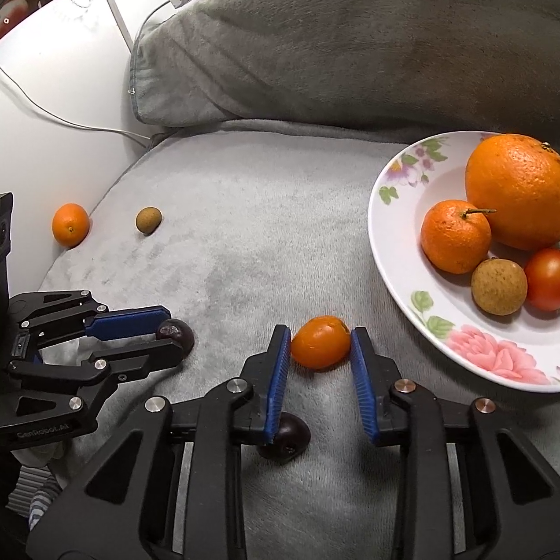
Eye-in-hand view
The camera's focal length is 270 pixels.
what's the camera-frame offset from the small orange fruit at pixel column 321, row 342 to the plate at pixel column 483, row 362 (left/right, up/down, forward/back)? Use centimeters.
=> right by 6.0 centimetres; down by 0.3 centimetres; back by 3.1 centimetres
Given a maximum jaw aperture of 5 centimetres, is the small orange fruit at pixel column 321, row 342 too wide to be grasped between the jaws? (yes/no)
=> no
